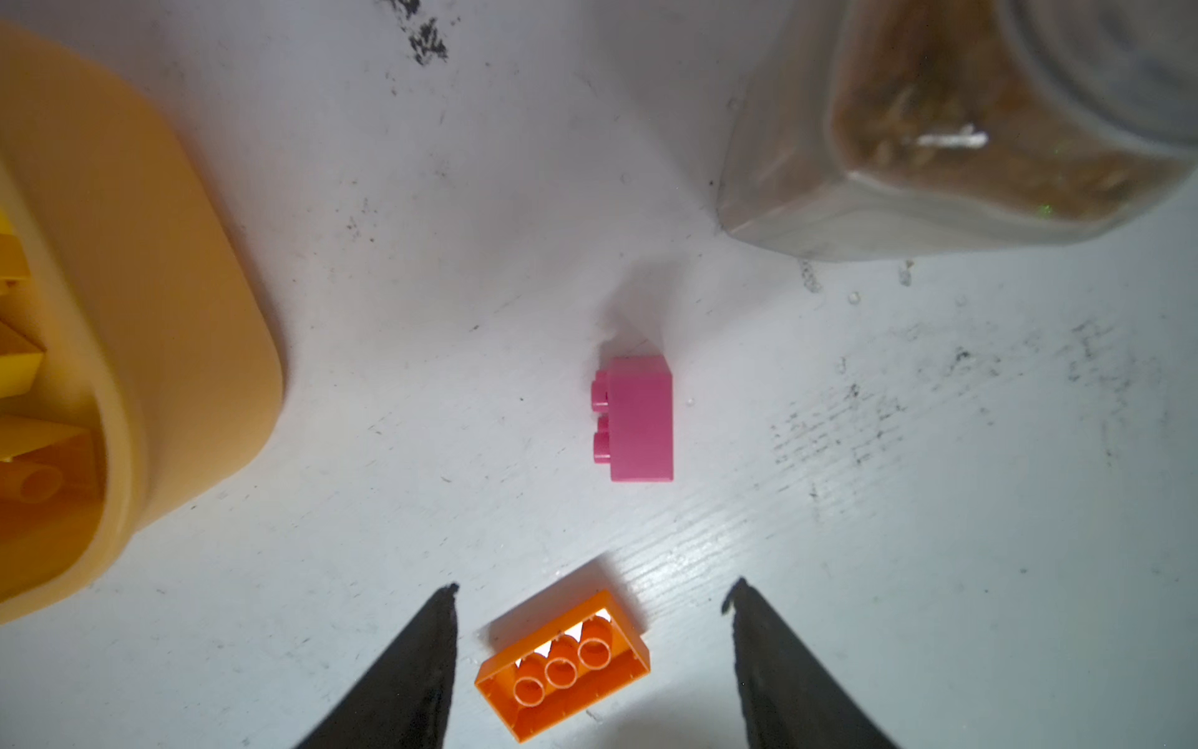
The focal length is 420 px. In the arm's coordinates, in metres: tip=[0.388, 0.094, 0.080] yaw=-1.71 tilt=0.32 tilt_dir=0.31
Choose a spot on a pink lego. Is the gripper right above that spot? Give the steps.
Pink lego: at (634, 386)
Going straight down, the gripper lands at: (618, 474)
Error right in the image ≈ 0.007 m
Error up in the image ≈ 0.039 m
Image right, in the arm's axes = (cos(yaw), sin(yaw)) = (cos(-1.71), sin(-1.71)) = (-0.139, -0.990)
Image up, in the arm's axes = (-sin(yaw), cos(yaw)) = (0.990, -0.139)
Move = error right * image right + error up * image up = 0.007 * (-0.139, -0.990) + 0.039 * (0.990, -0.139) = (0.038, -0.012) m
New position = tip + move = (0.388, 0.094) + (0.038, -0.012) = (0.426, 0.082) m
Distance to move = sqrt(0.038^2 + (-0.012)^2) = 0.040 m
Lined up (within 0.02 m)? 0.040 >= 0.02, so no
